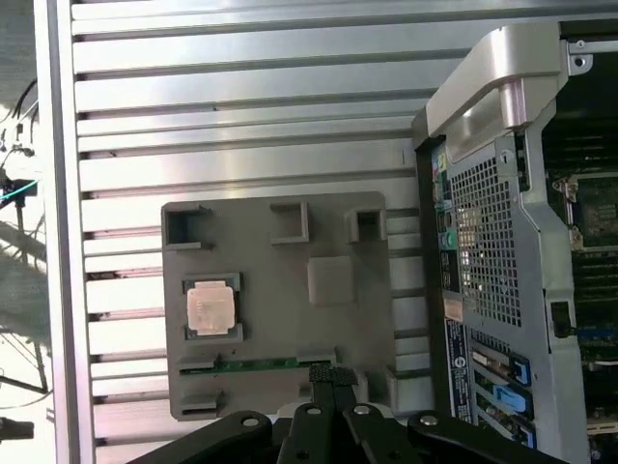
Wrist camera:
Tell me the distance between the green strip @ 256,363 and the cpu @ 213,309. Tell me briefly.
Just about 2.6 in.

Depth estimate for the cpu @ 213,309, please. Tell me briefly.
Depth: 13.8 in.

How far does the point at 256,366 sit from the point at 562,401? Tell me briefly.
I get 9.4 in.

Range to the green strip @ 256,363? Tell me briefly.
14.1 in, roughly.

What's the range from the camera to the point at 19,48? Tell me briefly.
That's 48.1 in.

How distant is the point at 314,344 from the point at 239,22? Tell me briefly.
12.9 in

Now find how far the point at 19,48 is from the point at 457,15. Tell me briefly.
Looks like 55.8 in.

